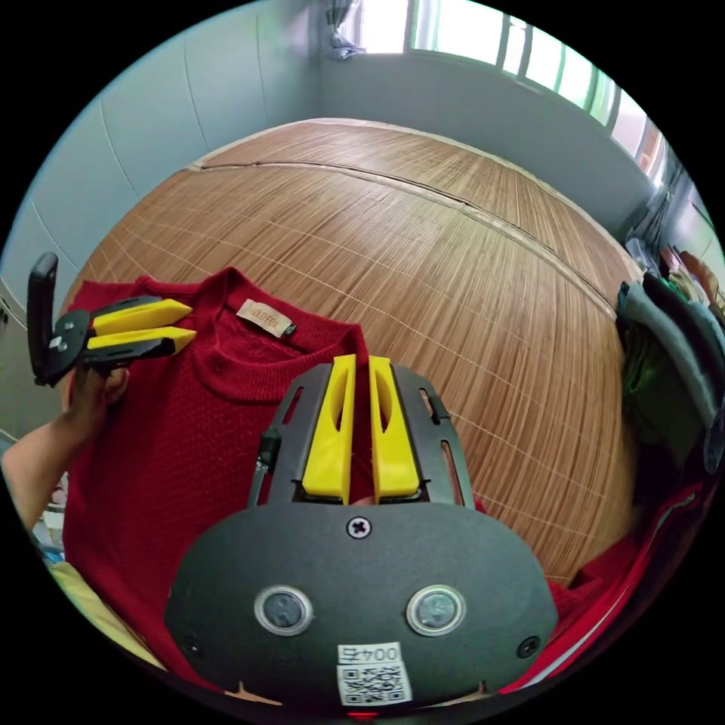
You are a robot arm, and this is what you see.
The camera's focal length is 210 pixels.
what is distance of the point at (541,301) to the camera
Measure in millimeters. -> 202
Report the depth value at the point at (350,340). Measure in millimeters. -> 170
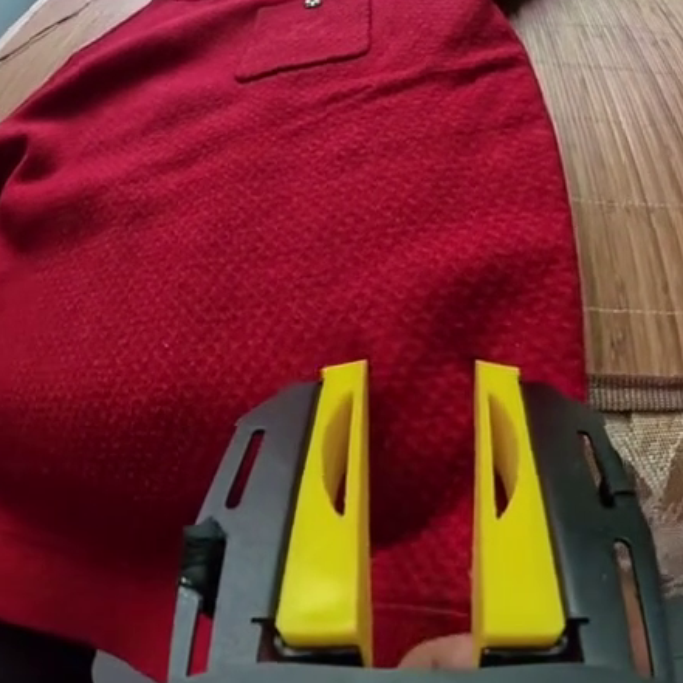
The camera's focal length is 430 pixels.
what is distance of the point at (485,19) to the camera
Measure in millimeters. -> 223
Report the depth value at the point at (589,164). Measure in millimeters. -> 192
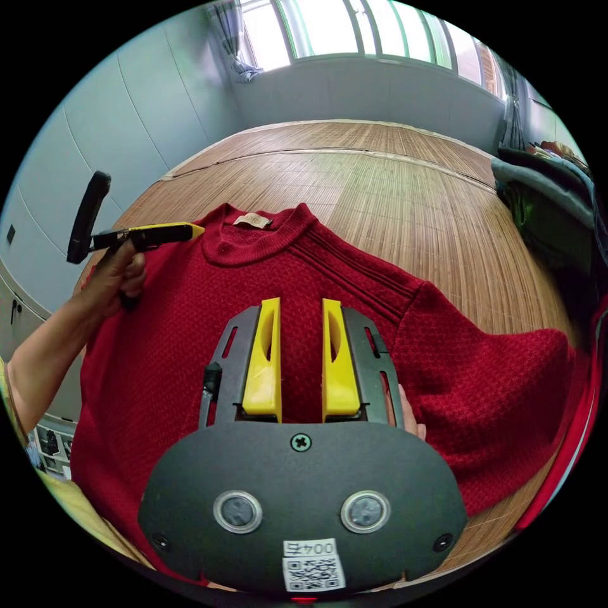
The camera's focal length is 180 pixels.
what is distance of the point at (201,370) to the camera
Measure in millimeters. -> 153
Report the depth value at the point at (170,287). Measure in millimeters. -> 208
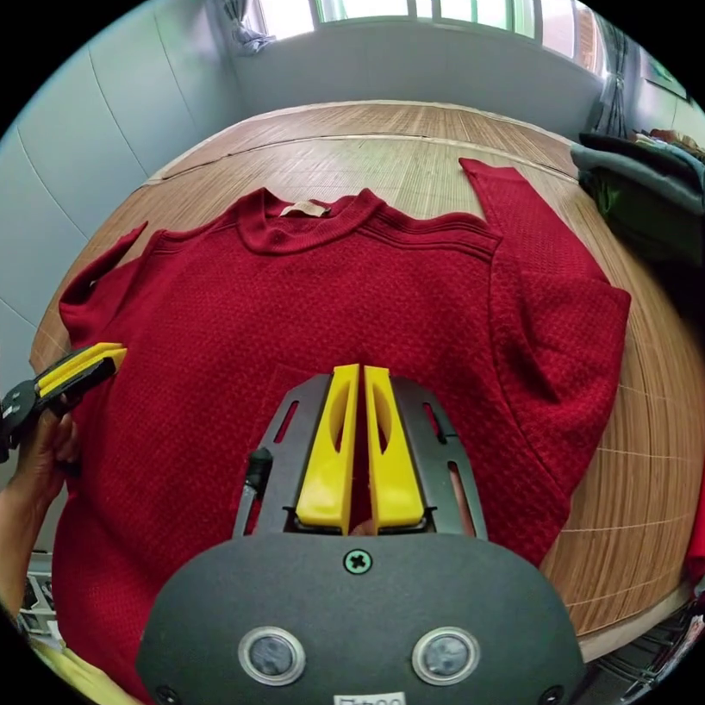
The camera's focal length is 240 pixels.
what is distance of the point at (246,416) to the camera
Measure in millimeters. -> 168
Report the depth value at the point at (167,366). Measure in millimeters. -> 200
